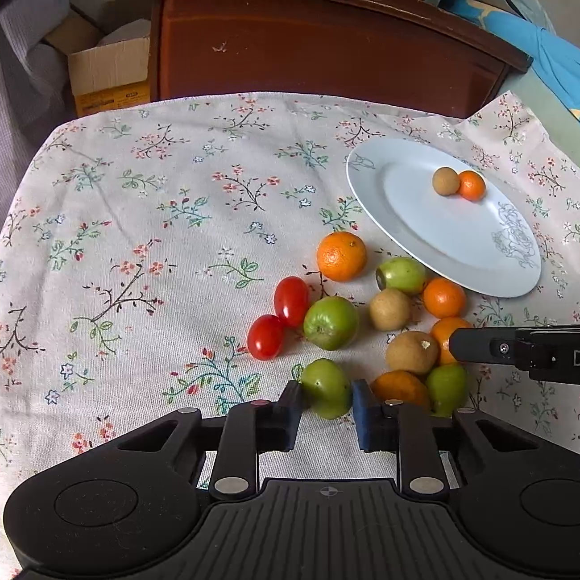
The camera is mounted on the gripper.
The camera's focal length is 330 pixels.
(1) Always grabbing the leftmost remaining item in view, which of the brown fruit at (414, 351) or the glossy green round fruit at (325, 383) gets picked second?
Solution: the brown fruit
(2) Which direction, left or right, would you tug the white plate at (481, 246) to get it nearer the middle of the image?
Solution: left
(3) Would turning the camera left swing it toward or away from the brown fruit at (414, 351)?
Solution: away from
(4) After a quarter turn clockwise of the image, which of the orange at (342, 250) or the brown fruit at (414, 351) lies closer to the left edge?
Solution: the brown fruit
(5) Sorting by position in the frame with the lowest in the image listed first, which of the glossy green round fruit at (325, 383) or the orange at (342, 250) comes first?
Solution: the glossy green round fruit
